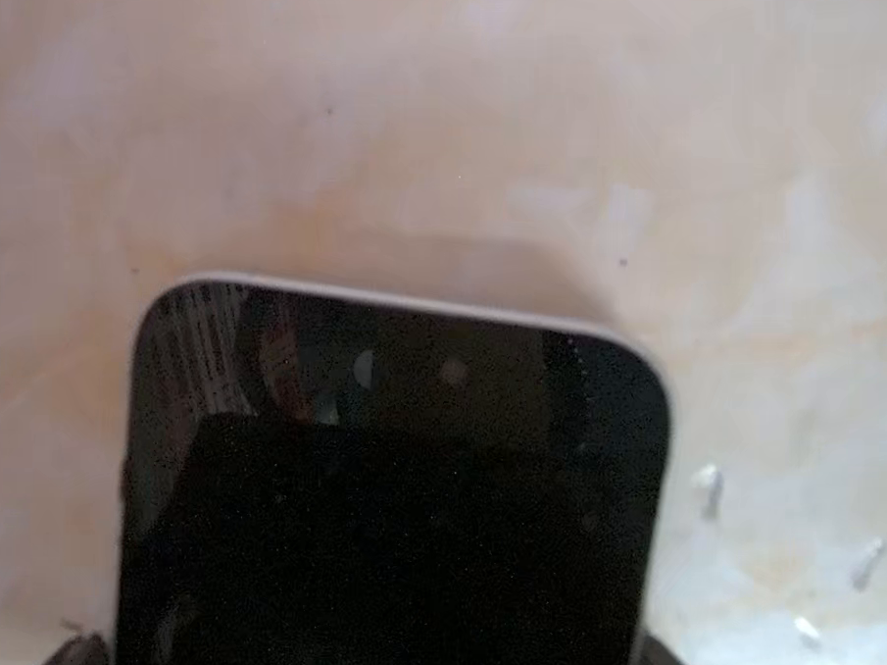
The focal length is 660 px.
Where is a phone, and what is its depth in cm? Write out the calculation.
Location: (394, 468)
Opposite edges: (120, 582), (640, 615)
Apparent size = √((640 − 120)² + (615 − 582)²) = 521 px
True size ≈ 7.1 cm
Depth = focal length × true size ÷ apparent size = 660 × 7.1 ÷ 521 = 9.0 cm
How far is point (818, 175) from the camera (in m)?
0.086
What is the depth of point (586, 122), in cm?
8.7
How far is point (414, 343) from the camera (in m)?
0.087
